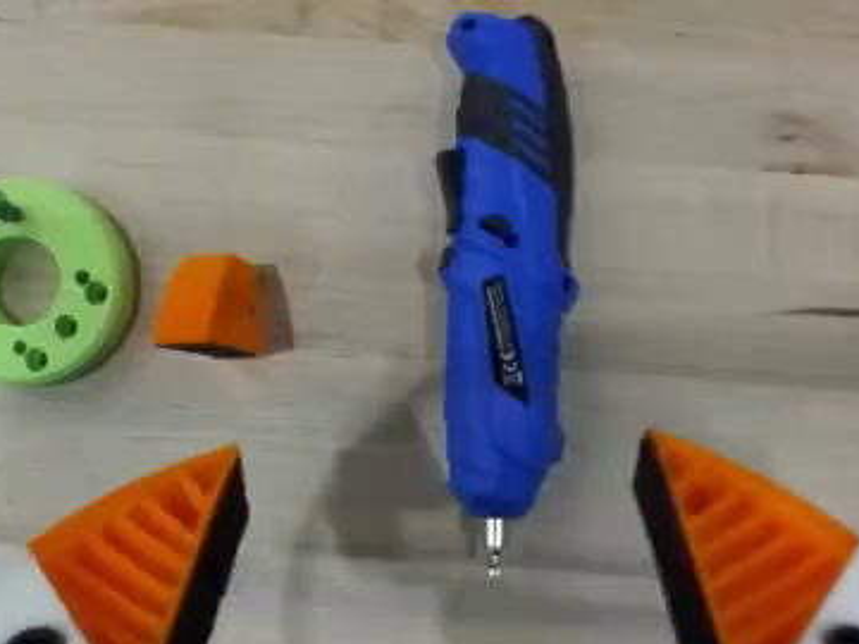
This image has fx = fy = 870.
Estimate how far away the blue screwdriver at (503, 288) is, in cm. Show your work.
True size ≈ 5.4 cm
Endpoints: (445, 290), (576, 287)
Size in the image = √((576 - 445)² + (290 - 287)²) = 131 px
Distance = focal length · true size / size in the image = 870 · 5.4 / 131 = 35.9 cm
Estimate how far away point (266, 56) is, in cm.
38.5
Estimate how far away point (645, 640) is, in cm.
38.3
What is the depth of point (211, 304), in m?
0.310
